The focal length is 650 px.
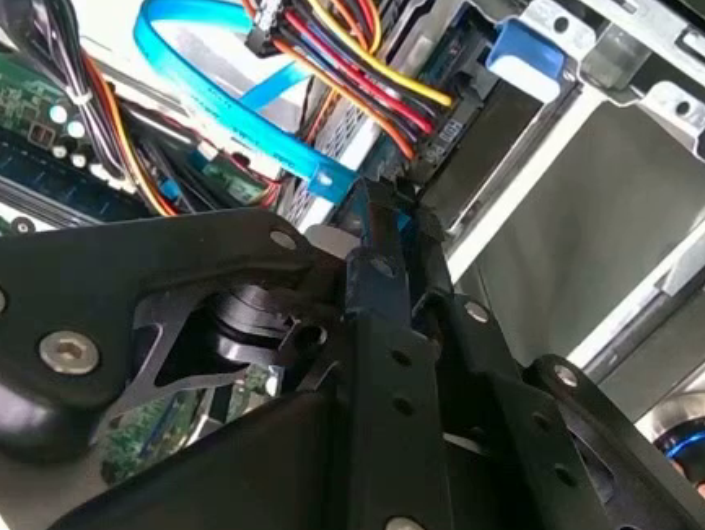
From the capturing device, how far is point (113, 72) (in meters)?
0.30

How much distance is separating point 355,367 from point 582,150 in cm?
20.7

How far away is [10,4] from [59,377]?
0.523ft

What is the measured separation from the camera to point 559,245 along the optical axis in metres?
0.25

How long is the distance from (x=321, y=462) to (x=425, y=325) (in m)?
0.06

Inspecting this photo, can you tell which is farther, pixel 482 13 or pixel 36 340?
pixel 482 13

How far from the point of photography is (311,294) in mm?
113

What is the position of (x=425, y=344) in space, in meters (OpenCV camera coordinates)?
(0.011, 0.012, 0.098)

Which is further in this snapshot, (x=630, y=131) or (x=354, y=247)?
(x=630, y=131)

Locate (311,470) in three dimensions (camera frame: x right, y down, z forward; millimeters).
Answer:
(-5, 24, 76)

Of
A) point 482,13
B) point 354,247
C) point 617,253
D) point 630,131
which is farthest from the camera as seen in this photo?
point 630,131

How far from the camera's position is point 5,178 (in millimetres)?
280

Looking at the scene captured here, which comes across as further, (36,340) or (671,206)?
(671,206)

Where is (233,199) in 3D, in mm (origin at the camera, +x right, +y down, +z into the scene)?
(-48, -27, 263)

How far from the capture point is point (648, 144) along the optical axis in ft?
0.71

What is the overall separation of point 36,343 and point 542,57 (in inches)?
4.67

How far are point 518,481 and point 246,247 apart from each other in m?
0.05

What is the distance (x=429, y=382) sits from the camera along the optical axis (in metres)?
0.09

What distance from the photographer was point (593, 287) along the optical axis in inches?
8.52

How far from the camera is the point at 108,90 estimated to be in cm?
23.8

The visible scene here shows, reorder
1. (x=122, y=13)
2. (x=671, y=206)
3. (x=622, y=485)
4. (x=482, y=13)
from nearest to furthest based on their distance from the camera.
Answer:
1. (x=622, y=485)
2. (x=482, y=13)
3. (x=671, y=206)
4. (x=122, y=13)

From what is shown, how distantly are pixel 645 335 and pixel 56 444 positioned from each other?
14.5cm

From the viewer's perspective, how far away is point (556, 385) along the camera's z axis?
115 mm
